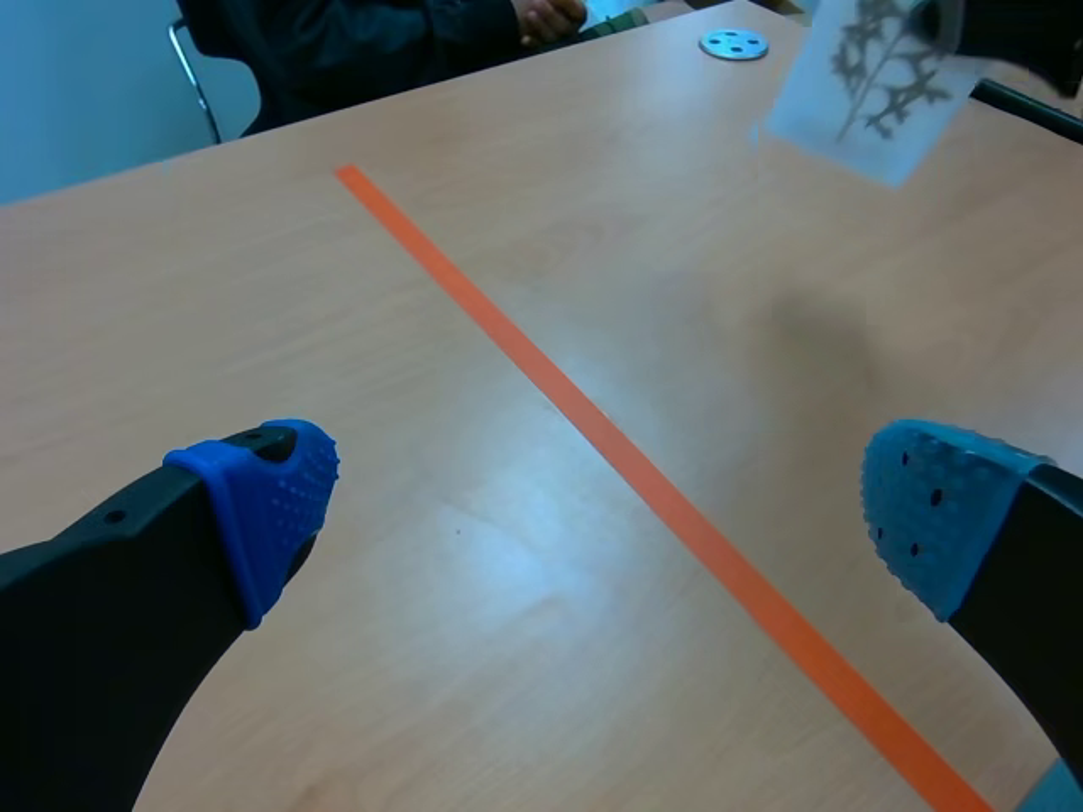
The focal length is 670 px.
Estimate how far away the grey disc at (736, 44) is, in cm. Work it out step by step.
True span ≈ 6.9 cm
Endpoints: (701, 44), (767, 44)
Span in the image = 767 - 701 = 66 px
Distance from the camera = focal length · true span / span in the image = 670 · 6.9 / 66 = 70.0 cm
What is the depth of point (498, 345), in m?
0.416
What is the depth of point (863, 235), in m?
0.497
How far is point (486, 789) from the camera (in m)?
0.265
